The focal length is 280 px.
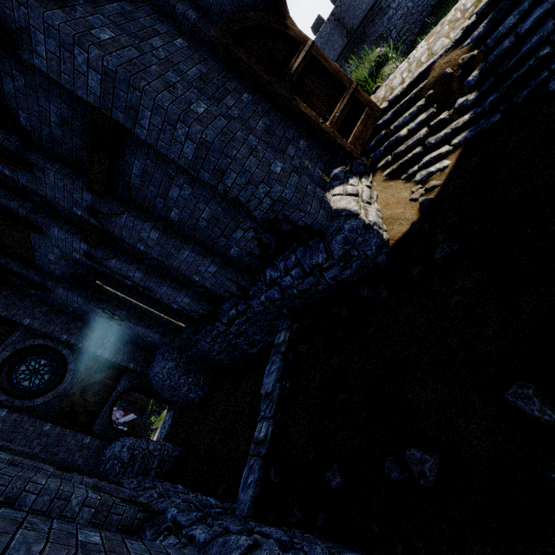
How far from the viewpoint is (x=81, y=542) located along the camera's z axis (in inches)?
75.7

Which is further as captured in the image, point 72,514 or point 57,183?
point 57,183

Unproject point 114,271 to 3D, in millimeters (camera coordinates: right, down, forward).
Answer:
(-4687, -162, 7957)

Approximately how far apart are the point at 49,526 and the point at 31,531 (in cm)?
25

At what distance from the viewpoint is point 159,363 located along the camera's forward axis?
1141cm

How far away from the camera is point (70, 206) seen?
6203mm

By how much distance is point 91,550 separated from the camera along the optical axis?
1.83m

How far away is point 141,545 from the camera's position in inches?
90.7

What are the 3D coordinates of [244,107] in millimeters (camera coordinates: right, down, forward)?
(-655, -3430, 5586)

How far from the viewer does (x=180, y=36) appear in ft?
17.8

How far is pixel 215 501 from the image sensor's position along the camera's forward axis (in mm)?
5879

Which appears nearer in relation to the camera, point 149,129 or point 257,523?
point 257,523

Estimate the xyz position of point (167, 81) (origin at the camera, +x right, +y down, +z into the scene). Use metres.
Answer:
(-1.65, -2.93, 4.16)

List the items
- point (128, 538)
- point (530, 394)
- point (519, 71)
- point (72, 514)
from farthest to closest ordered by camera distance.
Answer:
point (519, 71) > point (72, 514) > point (128, 538) > point (530, 394)

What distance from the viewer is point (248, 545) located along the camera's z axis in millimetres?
2557

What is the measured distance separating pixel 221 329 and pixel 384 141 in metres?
6.75

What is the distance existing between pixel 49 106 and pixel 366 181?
5.95 metres

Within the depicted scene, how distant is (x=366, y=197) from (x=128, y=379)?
12776 mm

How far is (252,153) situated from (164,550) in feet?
16.1

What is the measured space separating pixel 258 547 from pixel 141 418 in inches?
1268

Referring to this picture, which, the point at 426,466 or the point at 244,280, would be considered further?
the point at 244,280

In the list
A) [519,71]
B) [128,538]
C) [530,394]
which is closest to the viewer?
[530,394]

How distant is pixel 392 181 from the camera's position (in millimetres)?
5805
